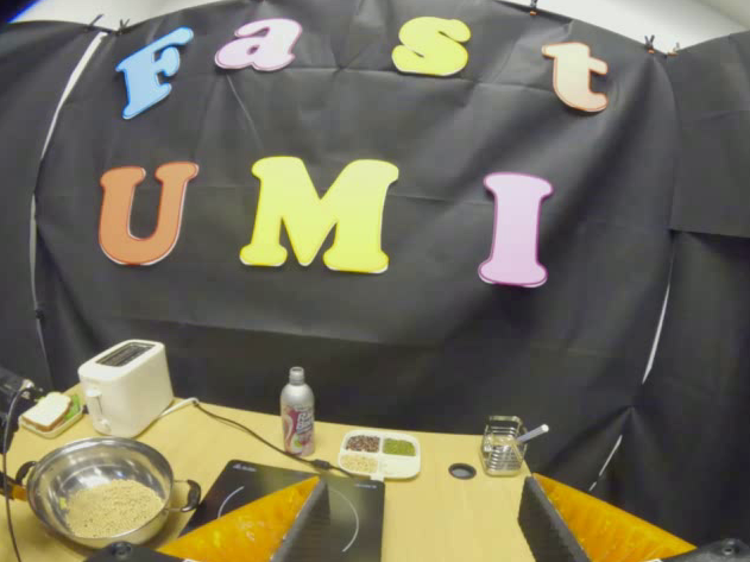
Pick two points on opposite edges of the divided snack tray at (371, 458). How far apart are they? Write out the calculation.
True size ≈ 15.8 cm
Edges: (340, 451), (420, 457)
Apparent size = √((420 - 340)² + (457 - 451)²) = 80 px
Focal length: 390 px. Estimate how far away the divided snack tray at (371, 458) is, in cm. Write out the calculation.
Depth = focal length × true size / apparent size = 390 × 15.8 / 80 = 77.0 cm
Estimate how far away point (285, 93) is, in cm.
75.5
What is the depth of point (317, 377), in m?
0.934
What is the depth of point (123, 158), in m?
0.705
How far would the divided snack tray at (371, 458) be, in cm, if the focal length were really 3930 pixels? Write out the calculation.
Depth = focal length × true size / apparent size = 3930 × 15.8 / 80 = 776.2 cm
